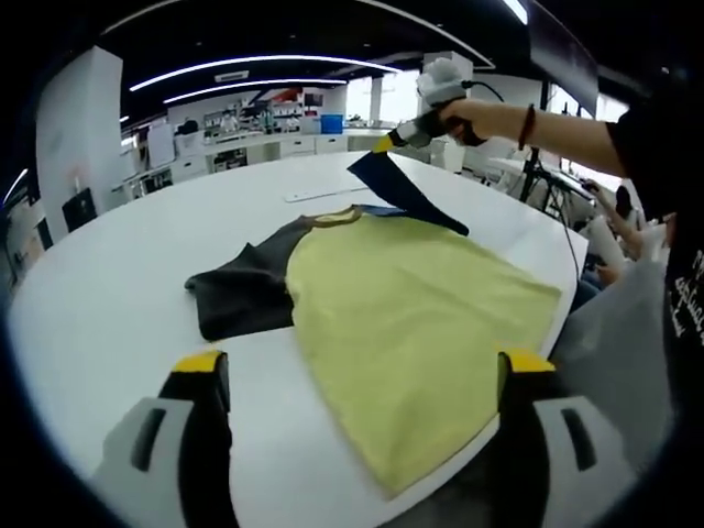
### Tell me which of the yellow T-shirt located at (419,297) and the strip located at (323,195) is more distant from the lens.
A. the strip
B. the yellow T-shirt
A.

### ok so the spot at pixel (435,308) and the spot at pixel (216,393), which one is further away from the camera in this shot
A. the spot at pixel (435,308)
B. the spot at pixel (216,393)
A.

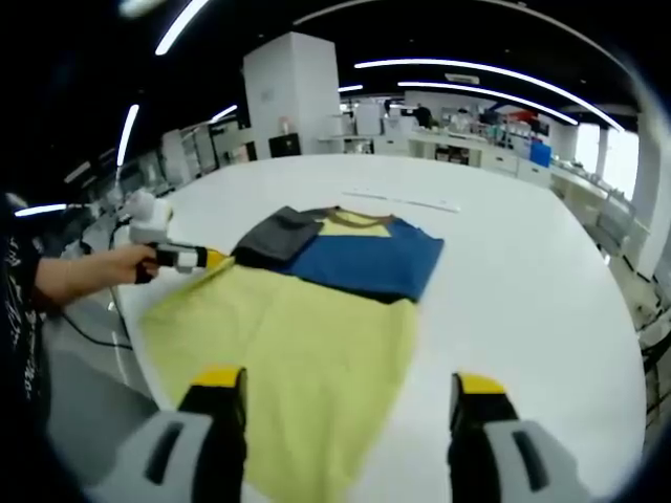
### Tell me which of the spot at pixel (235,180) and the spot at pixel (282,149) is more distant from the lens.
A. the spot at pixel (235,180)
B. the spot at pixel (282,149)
B.

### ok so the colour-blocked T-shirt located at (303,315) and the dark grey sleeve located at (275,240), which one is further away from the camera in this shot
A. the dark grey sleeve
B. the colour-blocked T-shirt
A.

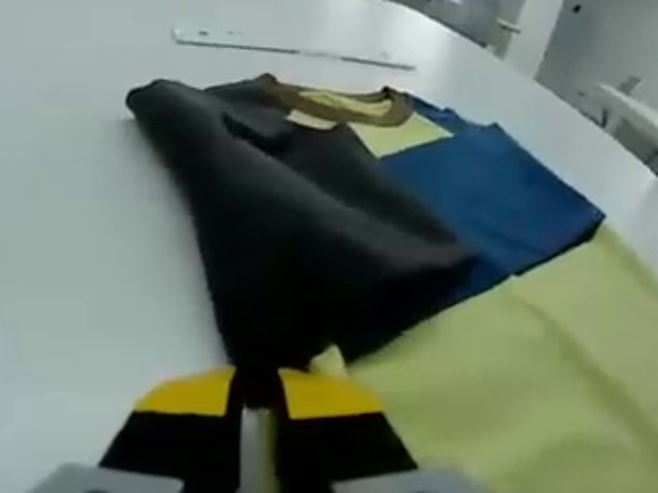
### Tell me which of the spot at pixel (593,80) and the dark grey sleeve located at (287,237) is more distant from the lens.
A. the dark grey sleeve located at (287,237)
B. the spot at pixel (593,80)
B.

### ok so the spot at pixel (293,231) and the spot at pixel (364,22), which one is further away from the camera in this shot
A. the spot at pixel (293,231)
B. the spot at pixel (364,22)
B.

